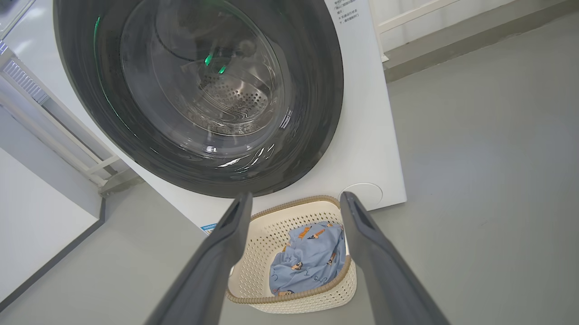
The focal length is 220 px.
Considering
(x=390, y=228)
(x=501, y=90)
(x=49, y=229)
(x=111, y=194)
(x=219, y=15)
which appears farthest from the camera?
(x=111, y=194)

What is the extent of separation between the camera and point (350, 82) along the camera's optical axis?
0.361 metres

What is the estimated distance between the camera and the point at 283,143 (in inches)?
16.46

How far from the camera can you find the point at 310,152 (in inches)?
16.02

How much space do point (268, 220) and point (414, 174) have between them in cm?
40.6

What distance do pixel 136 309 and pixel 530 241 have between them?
98.0 cm

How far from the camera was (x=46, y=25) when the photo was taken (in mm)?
333

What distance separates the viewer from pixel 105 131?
0.415 meters

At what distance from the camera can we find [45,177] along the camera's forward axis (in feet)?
3.772

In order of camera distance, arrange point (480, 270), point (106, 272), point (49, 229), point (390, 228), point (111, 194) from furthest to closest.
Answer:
point (111, 194), point (49, 229), point (106, 272), point (390, 228), point (480, 270)

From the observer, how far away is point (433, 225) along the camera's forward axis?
18.88 inches

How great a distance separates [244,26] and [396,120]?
0.660 metres

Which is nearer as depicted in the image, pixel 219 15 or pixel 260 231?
pixel 219 15

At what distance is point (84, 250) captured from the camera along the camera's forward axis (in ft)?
3.622

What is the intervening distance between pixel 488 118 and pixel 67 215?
1977 mm

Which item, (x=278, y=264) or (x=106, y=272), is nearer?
(x=278, y=264)

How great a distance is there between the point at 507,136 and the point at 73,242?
6.631 feet

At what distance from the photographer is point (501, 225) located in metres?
0.422

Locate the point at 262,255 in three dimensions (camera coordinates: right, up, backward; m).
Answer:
(-0.070, -0.238, -0.573)

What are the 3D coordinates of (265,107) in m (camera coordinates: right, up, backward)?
(-0.049, 0.110, -0.451)

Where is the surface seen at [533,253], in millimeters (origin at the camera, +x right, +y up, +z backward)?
(420, -157, -366)

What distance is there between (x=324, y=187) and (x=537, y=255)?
1.273 ft

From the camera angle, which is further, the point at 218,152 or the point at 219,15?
the point at 218,152
